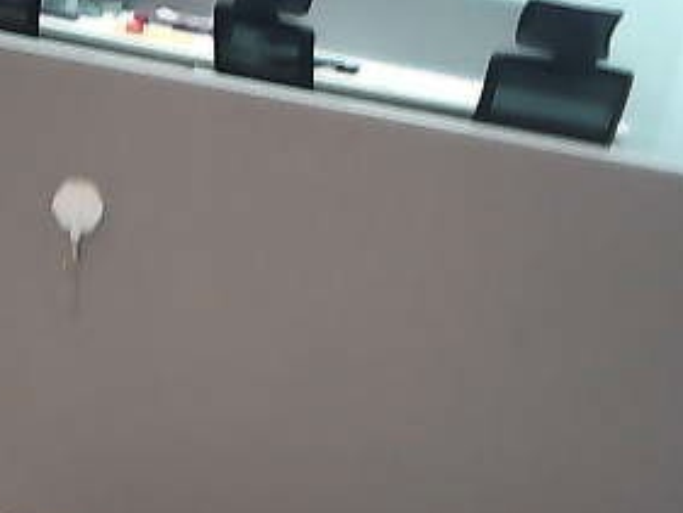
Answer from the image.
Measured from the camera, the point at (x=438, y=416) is 0.67 m away.
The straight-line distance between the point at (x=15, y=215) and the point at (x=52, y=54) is 0.10 m.
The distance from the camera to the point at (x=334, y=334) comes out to 0.67 m.
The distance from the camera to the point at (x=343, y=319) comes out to 0.66 m.
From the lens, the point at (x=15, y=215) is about 0.67 m away.
